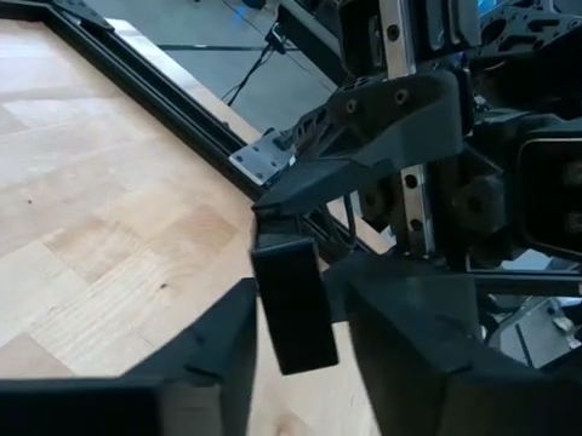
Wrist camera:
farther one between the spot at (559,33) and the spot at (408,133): spot at (559,33)
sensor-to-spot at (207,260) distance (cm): 33.6
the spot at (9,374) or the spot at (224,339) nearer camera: spot at (224,339)
